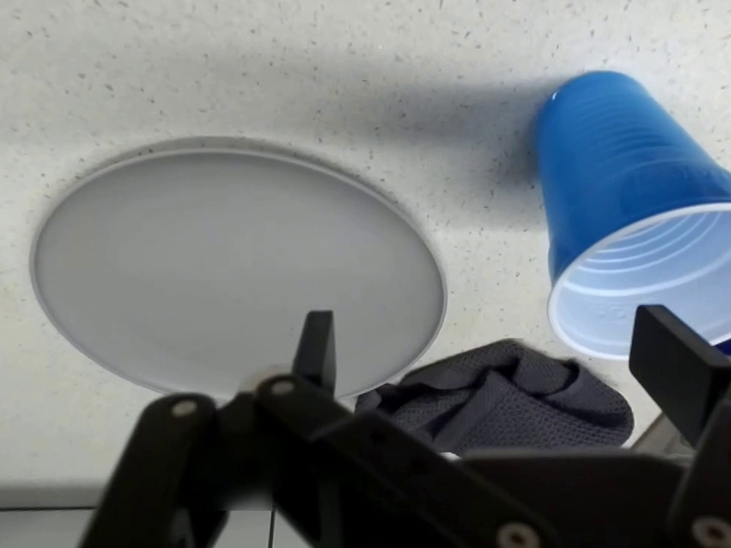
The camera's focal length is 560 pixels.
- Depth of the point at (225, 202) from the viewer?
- 32.1 cm.
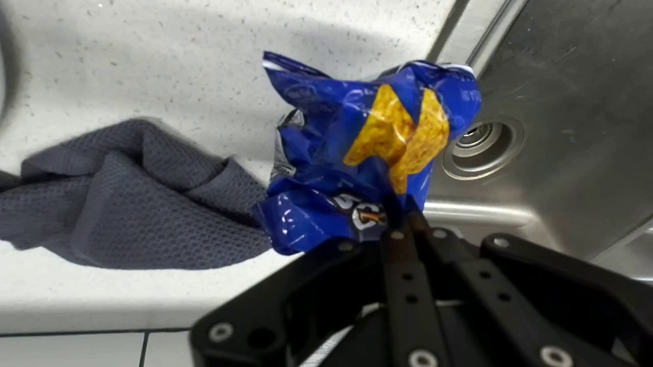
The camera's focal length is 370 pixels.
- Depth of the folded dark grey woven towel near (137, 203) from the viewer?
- 24.7 cm.
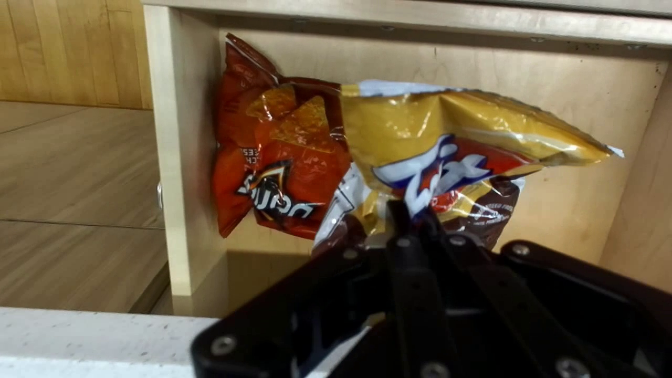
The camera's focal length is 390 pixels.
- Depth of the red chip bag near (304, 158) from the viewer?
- 26.1 cm.
